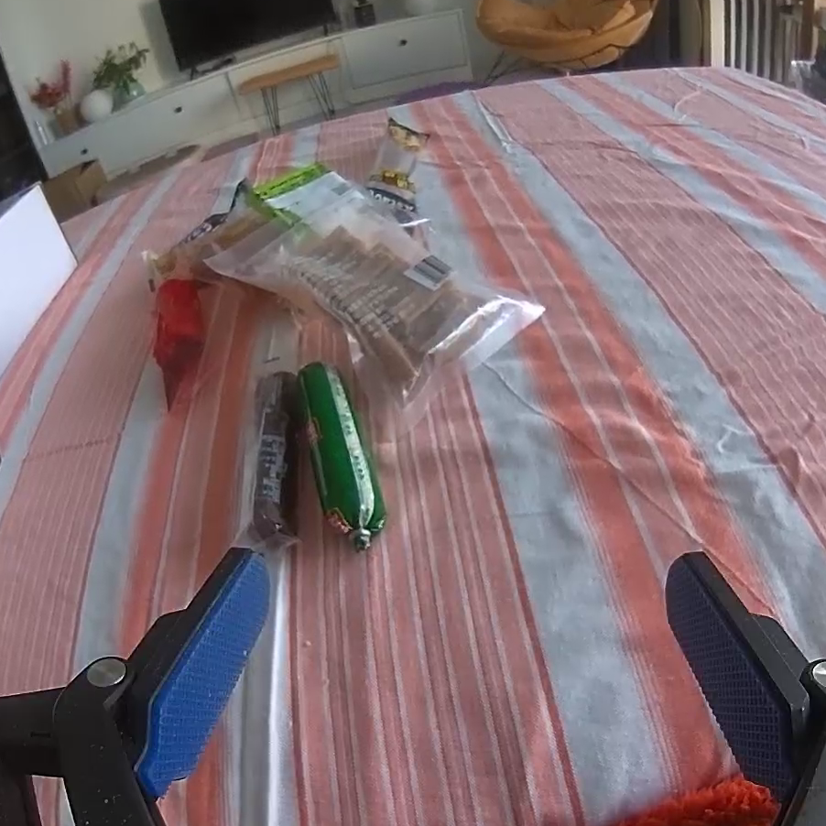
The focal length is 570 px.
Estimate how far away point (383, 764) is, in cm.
14.6
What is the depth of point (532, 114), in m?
0.54
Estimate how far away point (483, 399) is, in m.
0.25
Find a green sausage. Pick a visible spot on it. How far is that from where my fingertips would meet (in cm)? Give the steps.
Where the fingertips would meet: pixel (465, 556), depth ~ 12.9 cm
Green sausage: pixel (343, 467), depth ~ 20.7 cm
Forward = object depth - fingertip depth = 20.7 - 12.9 = 7.8 cm
Right of the fingertips ~ -4.5 cm
Down from the fingertips ~ -1.2 cm
Total distance = sqrt(forward**2 + right**2 + down**2) = sqrt(7.8**2 + (-4.5)**2 + (-1.2)**2) = 9.1 cm
